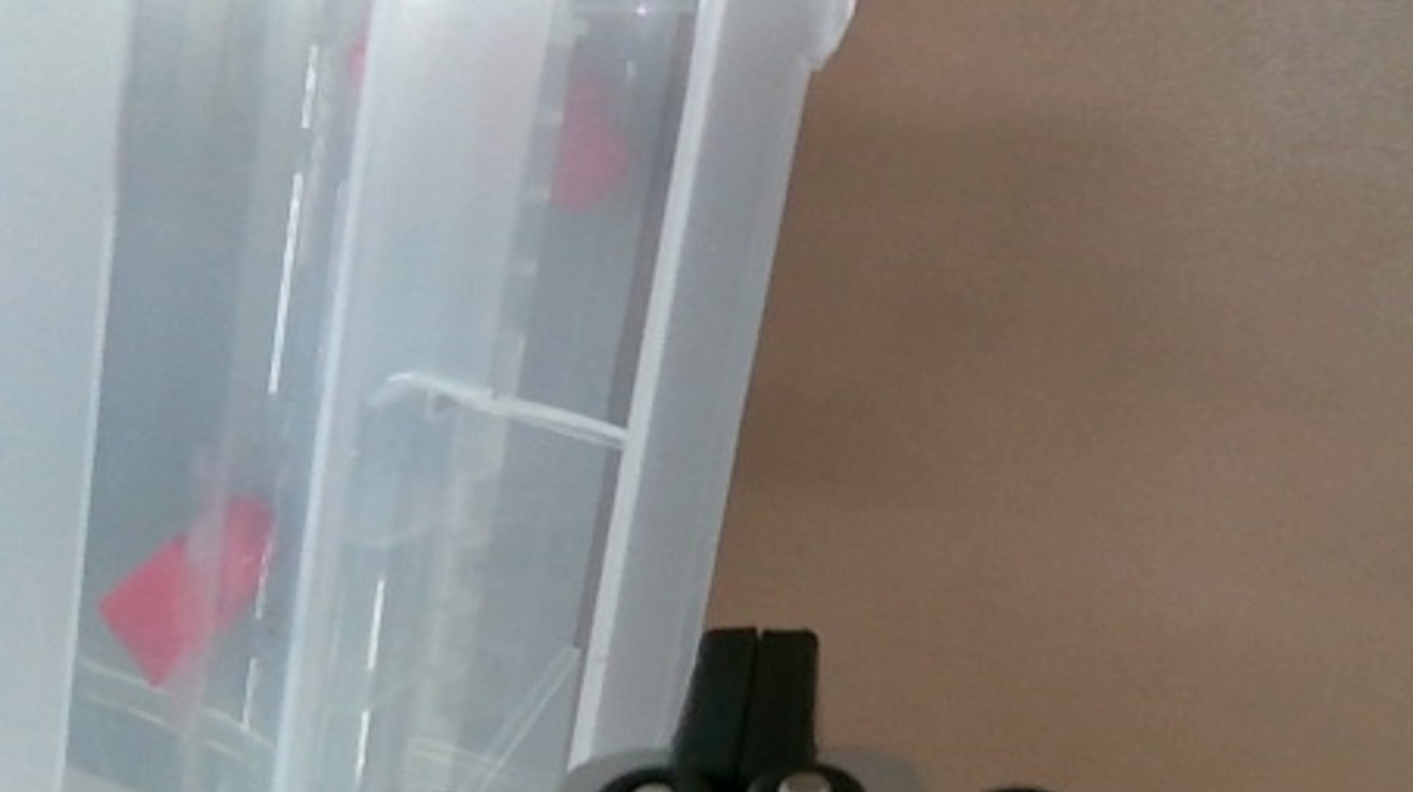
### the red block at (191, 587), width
1.8 centimetres

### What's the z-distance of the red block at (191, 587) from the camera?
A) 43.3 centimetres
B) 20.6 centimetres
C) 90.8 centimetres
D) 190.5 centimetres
B

